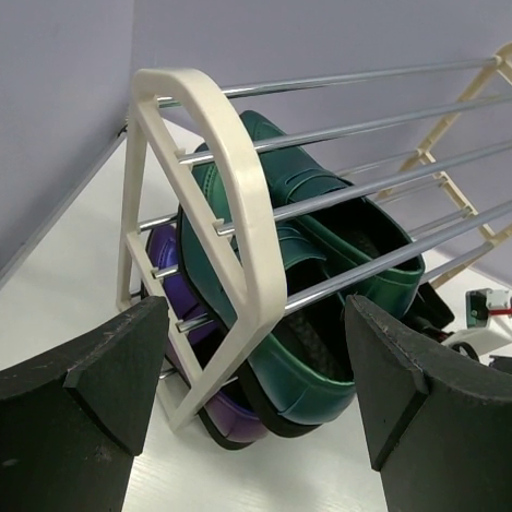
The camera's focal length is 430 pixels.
<question>Swinging the camera to the left, is the shoe at (353,230) lost from view later or earlier than the middle of the current shot?</question>
<answer>earlier</answer>
<question>If you push the shoe at (353,230) sideways from its right side, as seen from the camera, does it move toward the gripper or away from the gripper?</question>
<answer>toward the gripper</answer>
